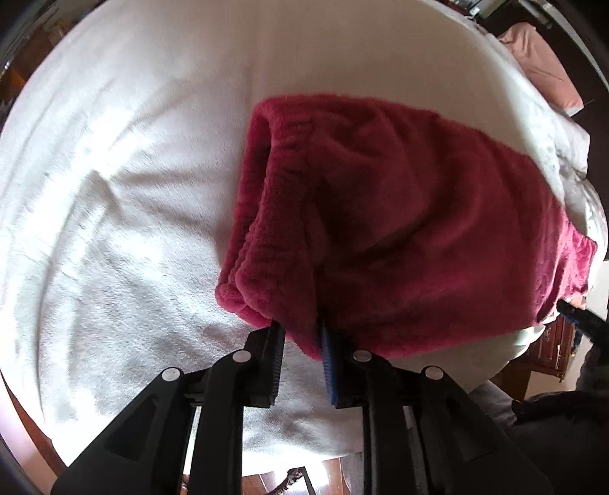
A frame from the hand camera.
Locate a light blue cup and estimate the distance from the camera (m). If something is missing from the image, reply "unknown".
unknown

Tell me the distance from the viewpoint to point 120,342. Give it in m. A rough figure will do. Number only.
0.17

What depth does the camera see the white bed at 114,190 at? Give it in m. A rough figure will do. Number only. If something is missing from the image, reply "unknown".
0.17

From point 359,254, how far is point 448,164? Give it in m. A rough figure will do. Number only.
0.13

